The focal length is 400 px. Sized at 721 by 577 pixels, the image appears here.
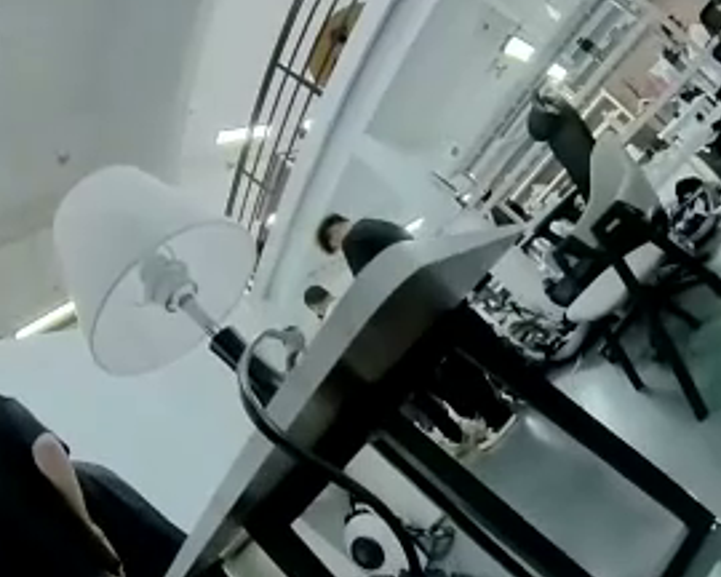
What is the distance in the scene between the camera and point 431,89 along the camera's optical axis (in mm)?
3751

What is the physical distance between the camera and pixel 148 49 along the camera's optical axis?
14.087ft

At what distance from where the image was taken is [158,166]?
5.62m

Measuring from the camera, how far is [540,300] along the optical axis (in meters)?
2.77

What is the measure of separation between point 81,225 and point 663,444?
1368 mm

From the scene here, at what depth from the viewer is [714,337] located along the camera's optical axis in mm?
1073

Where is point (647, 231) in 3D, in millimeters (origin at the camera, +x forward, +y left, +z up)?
(918, -741, 184)

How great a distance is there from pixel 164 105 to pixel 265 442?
5.85 m

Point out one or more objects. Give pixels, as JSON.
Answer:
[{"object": "black cord", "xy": [273, 431]}]

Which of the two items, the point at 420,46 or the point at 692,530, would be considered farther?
the point at 420,46

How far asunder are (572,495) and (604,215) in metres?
0.93

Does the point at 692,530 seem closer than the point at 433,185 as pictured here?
Yes

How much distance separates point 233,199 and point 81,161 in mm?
2104

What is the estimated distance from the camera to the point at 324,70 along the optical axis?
3.77 metres

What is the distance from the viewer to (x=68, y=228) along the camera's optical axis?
15.92 inches

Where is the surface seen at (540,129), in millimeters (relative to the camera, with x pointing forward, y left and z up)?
(1756, -801, 767)

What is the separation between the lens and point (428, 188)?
3309 mm

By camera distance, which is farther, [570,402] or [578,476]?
[578,476]
